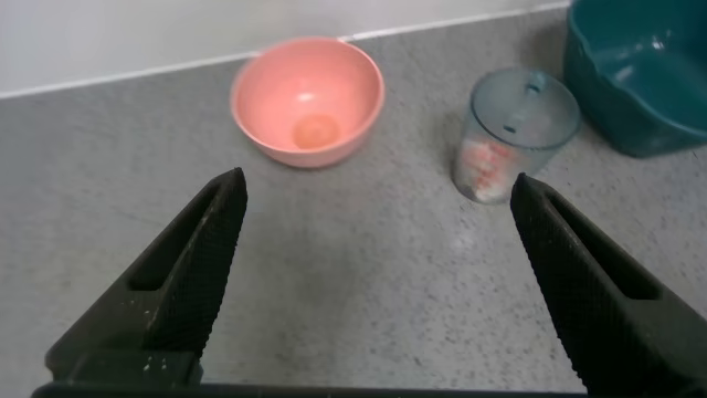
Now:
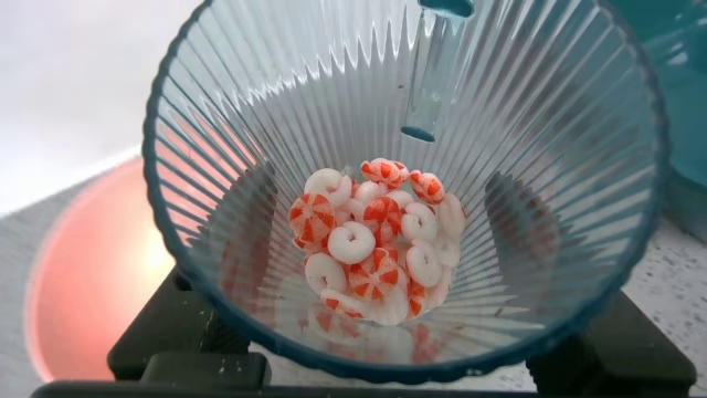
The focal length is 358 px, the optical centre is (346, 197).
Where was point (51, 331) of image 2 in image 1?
[242, 117]
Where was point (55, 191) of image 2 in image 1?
[195, 66]
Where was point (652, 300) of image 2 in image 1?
[592, 177]
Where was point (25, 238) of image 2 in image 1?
[169, 91]
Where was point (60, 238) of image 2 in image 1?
[249, 69]
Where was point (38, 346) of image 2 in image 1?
[239, 119]
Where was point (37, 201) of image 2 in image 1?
[178, 70]
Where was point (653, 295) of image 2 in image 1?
[592, 175]
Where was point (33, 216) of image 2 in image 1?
[176, 78]
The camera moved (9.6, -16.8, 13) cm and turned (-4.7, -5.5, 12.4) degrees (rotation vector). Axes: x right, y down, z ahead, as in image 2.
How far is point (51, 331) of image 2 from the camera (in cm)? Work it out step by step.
Same point in image 1: (242, 117)
Lens distortion: small
Without the rotation = (242, 117) rotated by (4.7, 5.5, -12.4) degrees = (259, 109)
Disparity in y = 109 - 331 = -222 px
Pixels from centre = 109 - 197 = -88 px
Depth = (focal length * move down - pixels from centre * move ahead) / disparity = (358 * (-16.8) - (-88) * 13) / (-222) = (-6014.4 - (-1144)) / (-222) = -4870.4 / (-222) = 21.9 cm
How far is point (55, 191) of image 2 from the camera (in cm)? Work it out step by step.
Same point in image 1: (195, 66)
Lens distortion: small
Without the rotation = (195, 66) rotated by (4.7, 5.5, -12.4) degrees = (203, 70)
Disparity in x = 203 - 55 = 148 px
Pixels from centre = 203 - 346 = -143 px
Depth = (focal length * move right - pixels from centre * move ahead) / disparity = (358 * 9.6 - (-143) * 13) / 148 = (3436.8 - (-1859)) / 148 = 5295.8 / 148 = 35.8 cm
